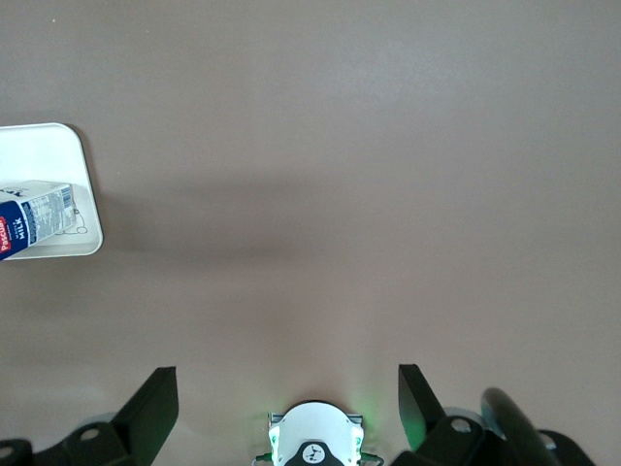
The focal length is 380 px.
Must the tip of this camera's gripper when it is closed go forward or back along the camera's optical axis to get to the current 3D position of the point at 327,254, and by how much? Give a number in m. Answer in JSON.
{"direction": "forward", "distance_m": 0.475}

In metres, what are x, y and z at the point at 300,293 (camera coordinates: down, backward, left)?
(0.104, -0.663, 0.022)

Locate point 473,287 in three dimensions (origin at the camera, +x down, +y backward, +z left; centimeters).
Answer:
(9.2, -64.9, -27.9)

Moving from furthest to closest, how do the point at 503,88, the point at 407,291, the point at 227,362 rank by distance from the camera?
the point at 227,362 → the point at 407,291 → the point at 503,88

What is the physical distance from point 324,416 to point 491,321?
0.355 metres

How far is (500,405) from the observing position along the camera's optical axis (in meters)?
0.132

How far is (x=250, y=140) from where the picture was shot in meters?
0.587

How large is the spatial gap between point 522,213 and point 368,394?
43.2 cm

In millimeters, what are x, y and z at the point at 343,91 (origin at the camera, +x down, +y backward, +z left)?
(-214, -562, -45)

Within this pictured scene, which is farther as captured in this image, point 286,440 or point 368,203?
point 286,440

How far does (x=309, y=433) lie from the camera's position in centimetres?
67.6

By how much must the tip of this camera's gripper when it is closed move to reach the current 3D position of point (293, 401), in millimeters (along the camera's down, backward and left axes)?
(267, -568, 27)

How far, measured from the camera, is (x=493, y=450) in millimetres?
103

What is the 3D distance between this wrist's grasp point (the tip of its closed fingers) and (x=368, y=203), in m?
0.472

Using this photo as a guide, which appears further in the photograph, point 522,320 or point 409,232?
point 522,320

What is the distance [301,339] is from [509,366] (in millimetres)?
392

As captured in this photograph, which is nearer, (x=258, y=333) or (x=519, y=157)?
(x=519, y=157)

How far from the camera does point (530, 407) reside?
2.357 feet

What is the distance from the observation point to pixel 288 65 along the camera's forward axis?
55.3cm

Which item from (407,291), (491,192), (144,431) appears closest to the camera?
(144,431)

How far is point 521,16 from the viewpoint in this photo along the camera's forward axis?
52.4 centimetres

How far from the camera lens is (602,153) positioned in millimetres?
575

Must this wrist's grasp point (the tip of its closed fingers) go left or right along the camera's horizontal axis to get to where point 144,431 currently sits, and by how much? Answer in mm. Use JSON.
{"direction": "left", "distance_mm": 43}

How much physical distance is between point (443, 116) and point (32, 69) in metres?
0.629

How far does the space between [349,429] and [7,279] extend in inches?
27.19

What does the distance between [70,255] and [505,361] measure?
807 mm

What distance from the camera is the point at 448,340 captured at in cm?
68.1
